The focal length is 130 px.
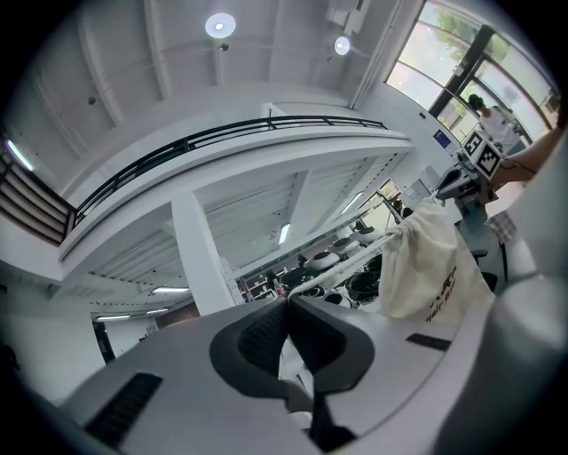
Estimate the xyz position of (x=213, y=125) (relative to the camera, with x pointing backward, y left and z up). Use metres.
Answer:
(-2.752, 1.913, 2.722)

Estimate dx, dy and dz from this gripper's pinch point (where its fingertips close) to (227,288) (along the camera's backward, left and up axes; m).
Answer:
(-0.750, 0.422, -0.362)

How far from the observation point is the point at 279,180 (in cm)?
195.4

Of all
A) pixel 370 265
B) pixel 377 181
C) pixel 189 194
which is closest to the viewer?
pixel 189 194

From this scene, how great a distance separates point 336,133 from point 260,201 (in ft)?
5.084

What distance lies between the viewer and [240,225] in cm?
245.0

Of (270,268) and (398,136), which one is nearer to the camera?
(270,268)

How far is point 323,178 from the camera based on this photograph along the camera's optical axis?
2.560 meters

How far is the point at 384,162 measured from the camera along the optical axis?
134.02 inches

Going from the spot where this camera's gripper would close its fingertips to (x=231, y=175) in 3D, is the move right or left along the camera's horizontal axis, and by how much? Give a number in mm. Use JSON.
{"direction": "left", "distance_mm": 508}

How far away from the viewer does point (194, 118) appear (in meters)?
2.370

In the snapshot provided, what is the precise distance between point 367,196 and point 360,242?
4642mm

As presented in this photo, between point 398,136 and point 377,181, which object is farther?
point 377,181

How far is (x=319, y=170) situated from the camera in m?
2.241

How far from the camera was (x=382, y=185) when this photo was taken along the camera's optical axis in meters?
4.226

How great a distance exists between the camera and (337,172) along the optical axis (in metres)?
2.633

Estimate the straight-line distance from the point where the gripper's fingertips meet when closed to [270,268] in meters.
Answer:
1.511

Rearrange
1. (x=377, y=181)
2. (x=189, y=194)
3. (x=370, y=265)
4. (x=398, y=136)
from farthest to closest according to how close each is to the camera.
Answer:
(x=377, y=181)
(x=398, y=136)
(x=370, y=265)
(x=189, y=194)

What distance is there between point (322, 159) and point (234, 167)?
108.1 centimetres

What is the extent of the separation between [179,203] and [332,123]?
9.701 ft

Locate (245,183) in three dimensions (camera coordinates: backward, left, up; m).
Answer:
(-1.311, 0.422, 0.473)

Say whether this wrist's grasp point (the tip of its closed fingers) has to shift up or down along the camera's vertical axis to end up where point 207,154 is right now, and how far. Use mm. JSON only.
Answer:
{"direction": "up", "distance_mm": 764}

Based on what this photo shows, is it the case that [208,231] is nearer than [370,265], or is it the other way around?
[208,231]

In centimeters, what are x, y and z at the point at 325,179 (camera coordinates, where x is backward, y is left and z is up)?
(-264.5, -80.6, 103.1)

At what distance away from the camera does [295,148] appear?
1.397 meters

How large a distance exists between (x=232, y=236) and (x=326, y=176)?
2.269 meters

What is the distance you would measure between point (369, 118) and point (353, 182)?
8.465 feet
